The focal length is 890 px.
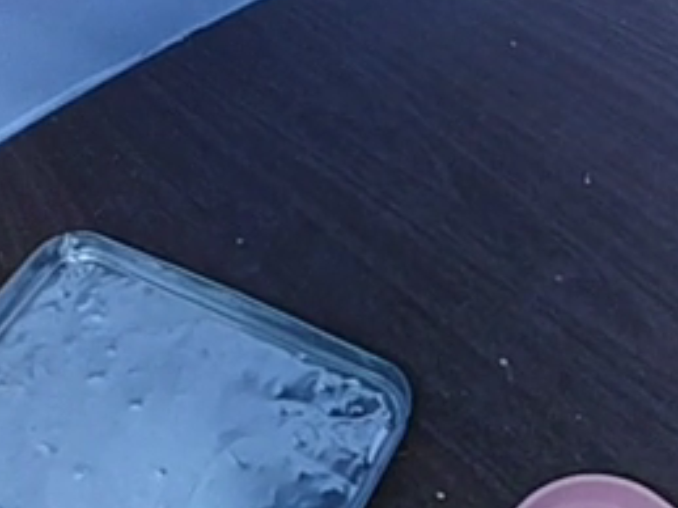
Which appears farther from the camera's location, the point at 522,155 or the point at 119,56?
the point at 119,56

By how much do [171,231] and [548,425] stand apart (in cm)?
19.0

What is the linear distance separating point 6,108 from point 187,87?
0.118 m

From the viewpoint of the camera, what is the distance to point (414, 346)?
354 millimetres

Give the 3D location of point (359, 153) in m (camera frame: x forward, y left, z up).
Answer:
(0.428, -0.010, 0.048)

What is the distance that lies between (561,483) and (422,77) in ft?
0.795

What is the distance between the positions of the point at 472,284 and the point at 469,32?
0.179 metres

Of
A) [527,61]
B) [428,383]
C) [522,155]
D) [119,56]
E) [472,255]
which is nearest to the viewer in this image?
[428,383]

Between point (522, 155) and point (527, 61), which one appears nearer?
point (522, 155)

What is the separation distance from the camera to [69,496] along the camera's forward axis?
32.1cm

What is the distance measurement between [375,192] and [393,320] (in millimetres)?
73

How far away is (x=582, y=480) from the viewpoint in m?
0.295

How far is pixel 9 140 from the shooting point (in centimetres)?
45.8

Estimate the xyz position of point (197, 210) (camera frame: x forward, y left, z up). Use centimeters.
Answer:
(41.2, 6.6, 2.0)

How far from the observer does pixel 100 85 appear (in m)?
0.479

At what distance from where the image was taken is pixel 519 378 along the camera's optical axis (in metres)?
0.340

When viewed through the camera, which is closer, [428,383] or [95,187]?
[428,383]

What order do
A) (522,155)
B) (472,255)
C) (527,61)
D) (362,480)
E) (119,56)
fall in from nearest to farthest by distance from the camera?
(362,480), (472,255), (522,155), (527,61), (119,56)

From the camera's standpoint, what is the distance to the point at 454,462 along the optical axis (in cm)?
32.0

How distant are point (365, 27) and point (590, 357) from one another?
242 mm

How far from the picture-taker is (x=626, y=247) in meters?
0.376

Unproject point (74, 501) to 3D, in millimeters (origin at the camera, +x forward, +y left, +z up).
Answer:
(320, 102, -92)

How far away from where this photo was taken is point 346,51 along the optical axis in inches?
18.93
